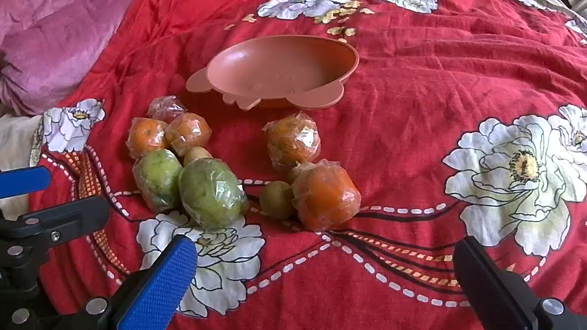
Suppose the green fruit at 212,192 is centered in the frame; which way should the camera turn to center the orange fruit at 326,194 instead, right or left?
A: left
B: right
B

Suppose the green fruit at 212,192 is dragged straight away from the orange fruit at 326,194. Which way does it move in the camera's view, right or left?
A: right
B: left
B

